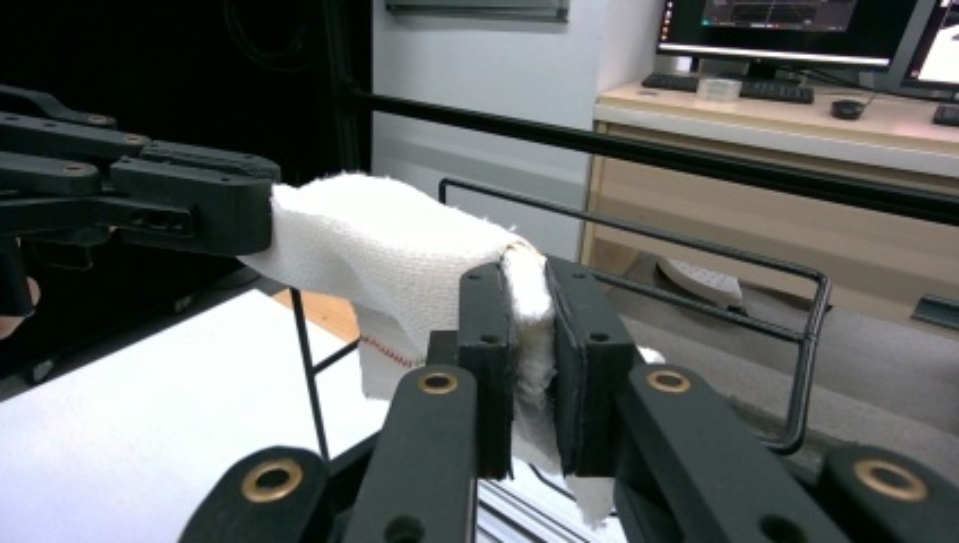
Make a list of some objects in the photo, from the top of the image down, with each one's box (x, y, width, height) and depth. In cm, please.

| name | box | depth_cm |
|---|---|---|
| black keyboard | [642, 72, 57, 21] | 142.5 |
| small clear container | [697, 79, 45, 23] | 125.5 |
| black keyboard | [740, 81, 74, 23] | 126.5 |
| black computer mouse | [830, 100, 36, 20] | 109.9 |
| white power strip | [656, 258, 86, 50] | 166.7 |

